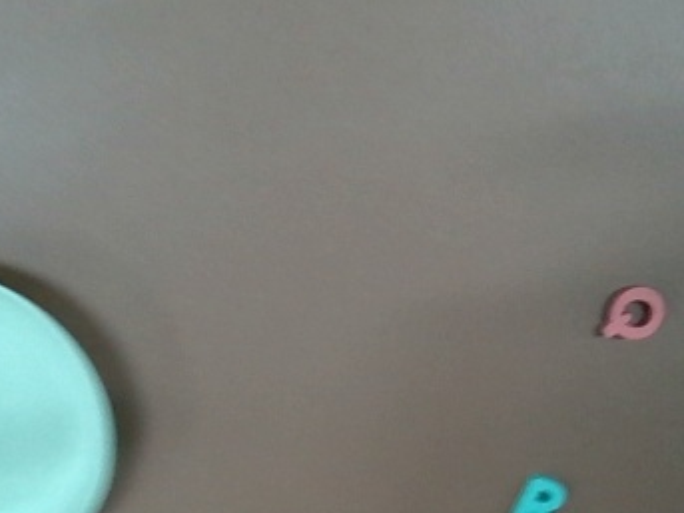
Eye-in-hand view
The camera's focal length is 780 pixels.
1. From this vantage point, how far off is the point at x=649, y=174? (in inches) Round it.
18
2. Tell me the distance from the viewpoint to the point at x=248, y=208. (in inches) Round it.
18
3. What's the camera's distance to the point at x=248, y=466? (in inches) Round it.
19
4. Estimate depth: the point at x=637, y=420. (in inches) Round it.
19
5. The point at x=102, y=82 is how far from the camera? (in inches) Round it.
17
